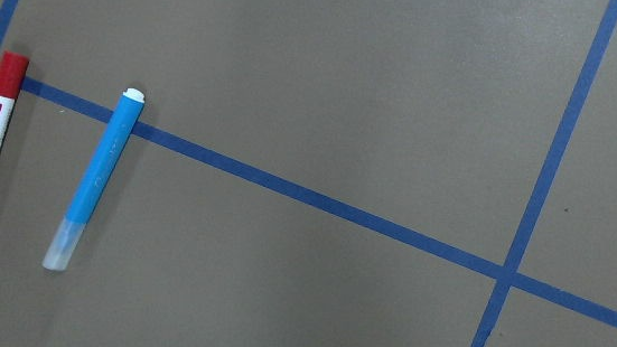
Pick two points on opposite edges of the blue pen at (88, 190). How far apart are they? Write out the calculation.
Physical size ≈ 13.5 cm
Opposite edges: (51, 269), (137, 90)
Size in the image = √((137 − 51)² + (269 − 90)²) = 199 px
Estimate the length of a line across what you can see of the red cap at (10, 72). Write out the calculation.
Physical size ≈ 3.0 cm
Opposite edges: (3, 95), (17, 54)
Size in the image = √((17 − 3)² + (95 − 54)²) = 43 px
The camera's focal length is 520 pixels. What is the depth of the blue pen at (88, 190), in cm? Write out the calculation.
Depth = focal length × physical size ÷ size in the image = 520 × 13.5 ÷ 199 = 35.3 cm
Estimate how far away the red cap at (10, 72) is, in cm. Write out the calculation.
Depth = focal length × physical size ÷ size in the image = 520 × 3.0 ÷ 43 = 36.3 cm
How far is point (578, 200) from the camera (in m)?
0.352
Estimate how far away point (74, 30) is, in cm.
36.4
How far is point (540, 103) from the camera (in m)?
0.354
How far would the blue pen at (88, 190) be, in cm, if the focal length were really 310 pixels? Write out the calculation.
Depth = focal length × physical size ÷ size in the image = 310 × 13.5 ÷ 199 = 21.0 cm
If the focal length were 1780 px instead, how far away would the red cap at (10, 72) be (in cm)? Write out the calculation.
Depth = focal length × physical size ÷ size in the image = 1780 × 3.0 ÷ 43 = 124.2 cm
